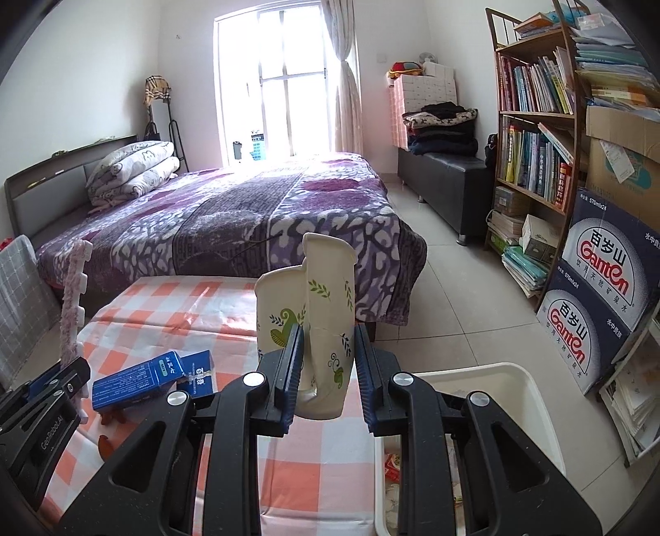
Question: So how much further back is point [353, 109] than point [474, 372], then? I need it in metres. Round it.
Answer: 1.7

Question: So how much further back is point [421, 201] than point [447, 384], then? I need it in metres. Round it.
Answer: 1.5

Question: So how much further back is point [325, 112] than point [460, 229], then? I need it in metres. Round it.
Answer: 1.1

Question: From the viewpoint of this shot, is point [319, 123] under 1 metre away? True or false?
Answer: false

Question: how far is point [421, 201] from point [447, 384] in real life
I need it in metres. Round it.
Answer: 1.7

